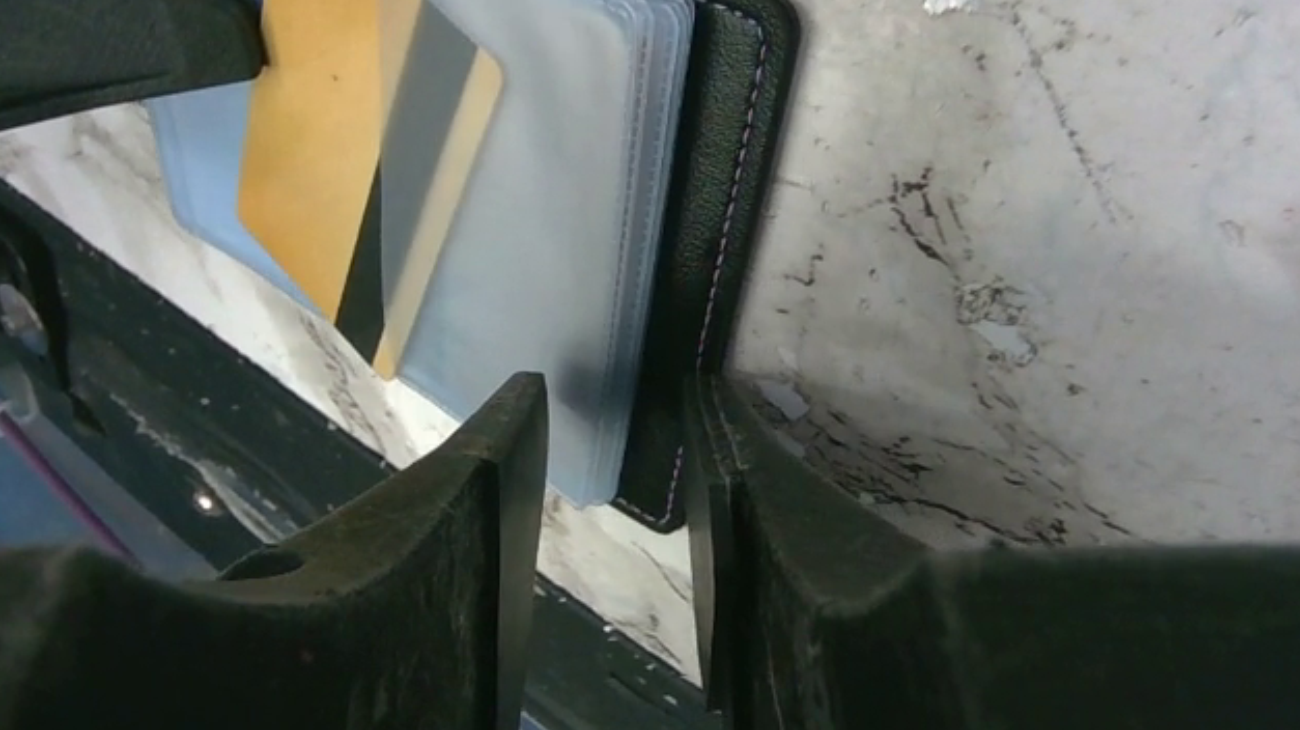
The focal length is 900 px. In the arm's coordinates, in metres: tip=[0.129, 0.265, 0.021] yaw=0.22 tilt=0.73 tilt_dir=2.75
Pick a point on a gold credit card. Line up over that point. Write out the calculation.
Gold credit card: at (376, 92)
Where the gripper would land: (628, 383)
Gap right in the image ~ -0.050 m
Gap up in the image ~ 0.043 m
Image right, in the arm's axes = (cos(yaw), sin(yaw)) = (cos(0.22), sin(0.22)) = (0.976, 0.218)
Image up, in the arm's axes = (-sin(yaw), cos(yaw)) = (-0.218, 0.976)
Move = gap right * image right + gap up * image up = -0.050 * (0.976, 0.218) + 0.043 * (-0.218, 0.976) = (-0.058, 0.031) m
Target = tip + move = (0.129, 0.265) + (-0.058, 0.031) = (0.071, 0.296) m
Distance to move = sqrt((-0.058)**2 + 0.031**2) = 0.066 m
Lined up before the move (within 0.02 m)? 0.066 >= 0.02, so no
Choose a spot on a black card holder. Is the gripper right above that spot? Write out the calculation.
Black card holder: at (747, 19)
Where the gripper would land: (628, 383)
Gap right in the image ~ 0.017 m
Gap up in the image ~ 0.061 m
Image right, in the arm's axes = (cos(yaw), sin(yaw)) = (cos(0.22), sin(0.22)) = (0.976, 0.218)
Image up, in the arm's axes = (-sin(yaw), cos(yaw)) = (-0.218, 0.976)
Move = gap right * image right + gap up * image up = 0.017 * (0.976, 0.218) + 0.061 * (-0.218, 0.976) = (0.003, 0.063) m
Target = tip + move = (0.129, 0.265) + (0.003, 0.063) = (0.132, 0.328) m
Distance to move = sqrt(0.003**2 + 0.063**2) = 0.063 m
Lined up (within 0.02 m)? 0.063 >= 0.02, so no
